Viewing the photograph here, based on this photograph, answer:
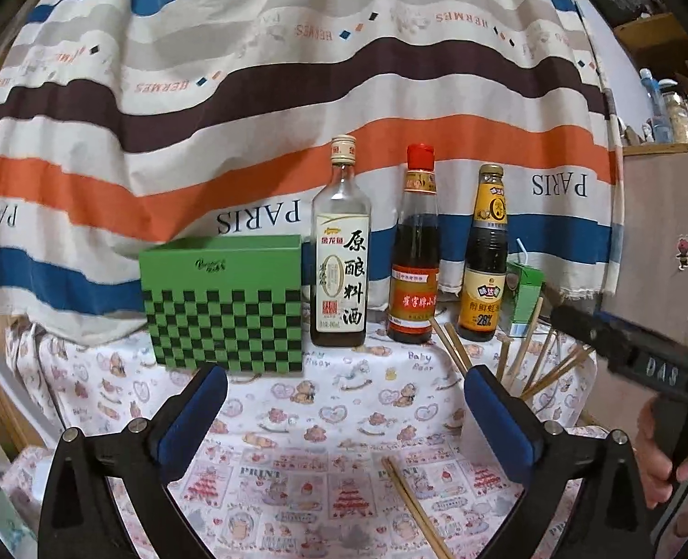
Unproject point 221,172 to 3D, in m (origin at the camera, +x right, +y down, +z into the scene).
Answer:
(-0.146, -0.129, 0.299)

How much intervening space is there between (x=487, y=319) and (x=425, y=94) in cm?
33.0

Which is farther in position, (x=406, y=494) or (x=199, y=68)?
(x=199, y=68)

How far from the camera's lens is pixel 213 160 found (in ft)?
0.928

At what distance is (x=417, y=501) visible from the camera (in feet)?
0.796

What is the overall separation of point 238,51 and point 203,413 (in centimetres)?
35.9

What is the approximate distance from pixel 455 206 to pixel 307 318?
0.246 metres

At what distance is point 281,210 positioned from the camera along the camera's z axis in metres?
0.389

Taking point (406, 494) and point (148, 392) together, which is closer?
point (406, 494)

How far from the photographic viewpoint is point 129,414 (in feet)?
0.944

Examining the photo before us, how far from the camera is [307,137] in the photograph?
356mm

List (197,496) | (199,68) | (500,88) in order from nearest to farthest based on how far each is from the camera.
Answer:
(197,496)
(199,68)
(500,88)

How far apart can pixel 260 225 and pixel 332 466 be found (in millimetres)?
344

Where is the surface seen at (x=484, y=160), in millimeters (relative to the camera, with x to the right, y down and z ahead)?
(195, -167, 334)

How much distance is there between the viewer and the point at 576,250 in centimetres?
30.4

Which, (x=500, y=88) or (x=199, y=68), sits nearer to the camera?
(x=199, y=68)

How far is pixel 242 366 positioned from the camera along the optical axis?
27.8 centimetres

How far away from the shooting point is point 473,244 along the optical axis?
0.349 metres

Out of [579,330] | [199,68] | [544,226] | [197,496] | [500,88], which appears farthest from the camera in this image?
[544,226]

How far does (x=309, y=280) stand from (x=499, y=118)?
35.8cm

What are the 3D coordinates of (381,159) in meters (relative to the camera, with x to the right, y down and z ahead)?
(0.047, -0.149, 0.328)

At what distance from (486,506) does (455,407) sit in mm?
163

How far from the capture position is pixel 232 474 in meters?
0.273
